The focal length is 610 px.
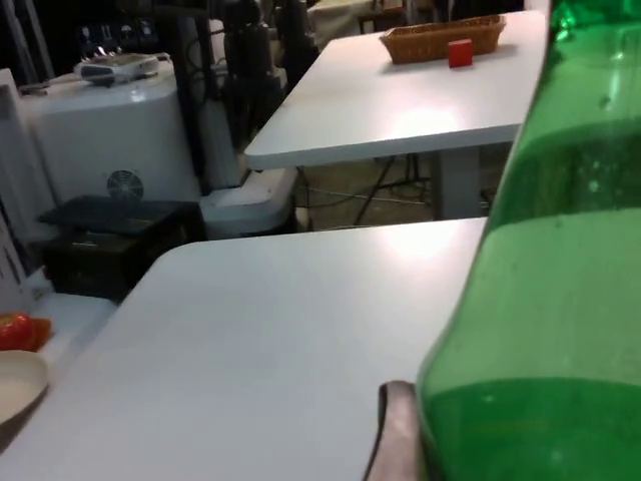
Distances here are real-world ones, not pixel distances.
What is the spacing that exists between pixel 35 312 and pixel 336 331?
0.949 m

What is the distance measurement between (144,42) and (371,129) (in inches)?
71.17

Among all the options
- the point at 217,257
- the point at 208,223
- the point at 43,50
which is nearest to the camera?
the point at 217,257

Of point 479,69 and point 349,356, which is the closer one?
point 349,356

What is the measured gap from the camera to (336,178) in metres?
3.047

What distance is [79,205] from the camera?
140.7cm

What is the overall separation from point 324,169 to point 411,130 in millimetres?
2298

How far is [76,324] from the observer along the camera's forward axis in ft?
3.787

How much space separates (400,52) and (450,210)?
584mm

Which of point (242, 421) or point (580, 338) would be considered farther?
point (242, 421)

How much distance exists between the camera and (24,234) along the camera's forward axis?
55.61 inches

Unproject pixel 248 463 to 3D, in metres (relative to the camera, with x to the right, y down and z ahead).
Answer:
(-0.041, 0.119, 0.355)

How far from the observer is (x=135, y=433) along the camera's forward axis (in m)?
0.397

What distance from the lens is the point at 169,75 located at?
1.458 m

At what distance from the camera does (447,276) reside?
51.5 centimetres

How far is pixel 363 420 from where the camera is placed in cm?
37.2

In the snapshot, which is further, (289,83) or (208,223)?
(289,83)

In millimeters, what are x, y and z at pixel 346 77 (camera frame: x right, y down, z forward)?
(60, -408, 1382)

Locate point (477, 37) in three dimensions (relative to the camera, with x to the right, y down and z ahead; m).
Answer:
(0.345, -0.483, 1.346)

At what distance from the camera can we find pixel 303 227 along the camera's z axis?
5.388 feet

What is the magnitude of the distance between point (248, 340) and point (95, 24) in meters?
2.415

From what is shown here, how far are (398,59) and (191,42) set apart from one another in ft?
1.529

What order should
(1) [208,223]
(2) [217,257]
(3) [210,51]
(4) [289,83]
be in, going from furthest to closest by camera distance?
1. (4) [289,83]
2. (1) [208,223]
3. (3) [210,51]
4. (2) [217,257]
